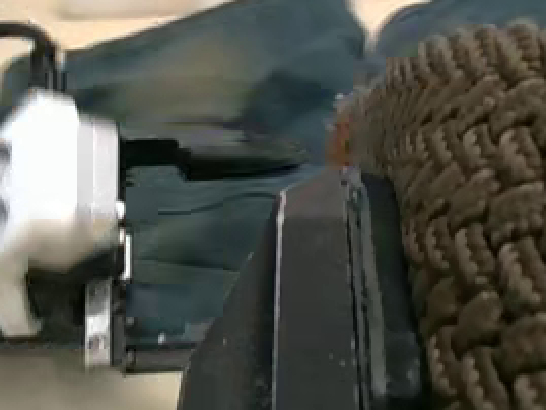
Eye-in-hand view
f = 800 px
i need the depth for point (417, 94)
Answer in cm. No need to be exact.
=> The scene depth at point (417, 94) is 8 cm.
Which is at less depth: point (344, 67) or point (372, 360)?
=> Measured from the camera, the closer of point (344, 67) and point (372, 360) is point (372, 360).
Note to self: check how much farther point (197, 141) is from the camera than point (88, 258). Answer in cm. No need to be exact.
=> The range offset of point (197, 141) beyond point (88, 258) is 4 cm.
